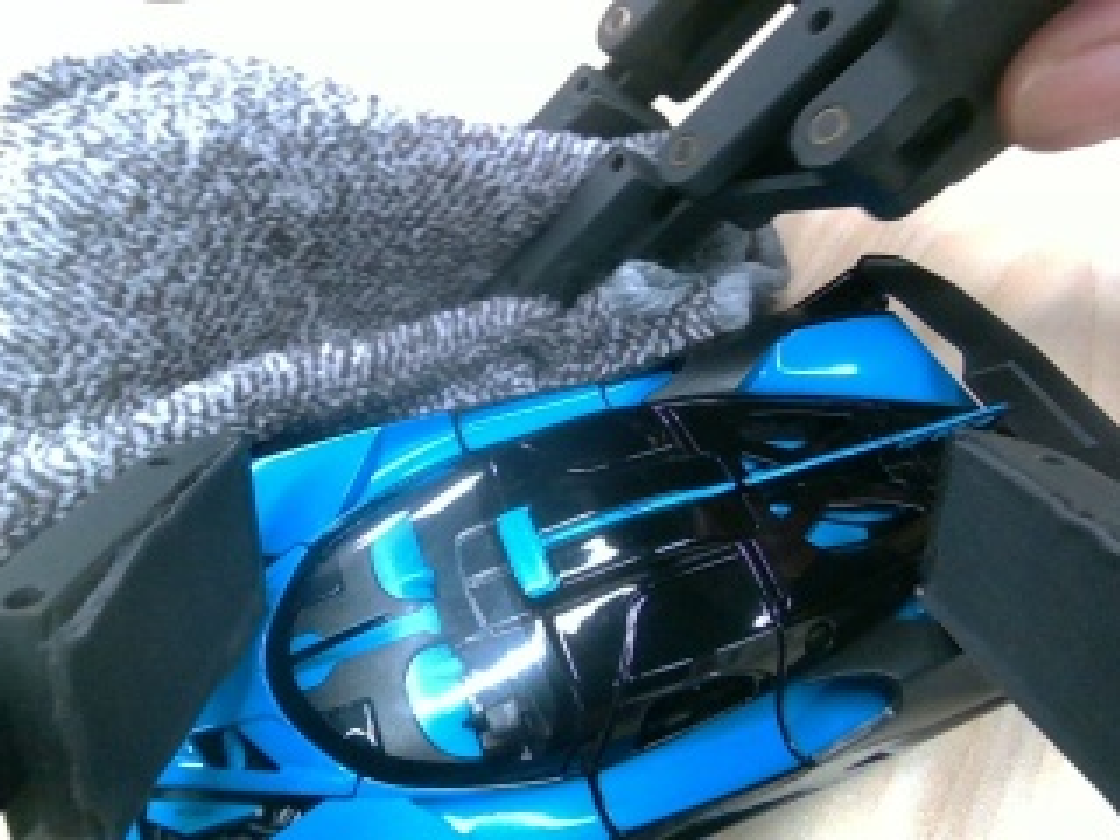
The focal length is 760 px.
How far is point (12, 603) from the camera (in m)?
0.058
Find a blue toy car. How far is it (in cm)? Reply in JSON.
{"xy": [603, 638], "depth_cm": 8.8}
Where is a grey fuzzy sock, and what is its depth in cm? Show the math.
Location: (225, 250)
Endpoints: (224, 56), (346, 425)
Apparent size = √((346 − 224)² + (425 − 56)²) = 389 px
Actual size ≈ 5.6 cm
Depth = focal length × actual size / apparent size = 760 × 5.6 / 389 = 10.9 cm
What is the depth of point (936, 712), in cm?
9.4
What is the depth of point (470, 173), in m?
0.114
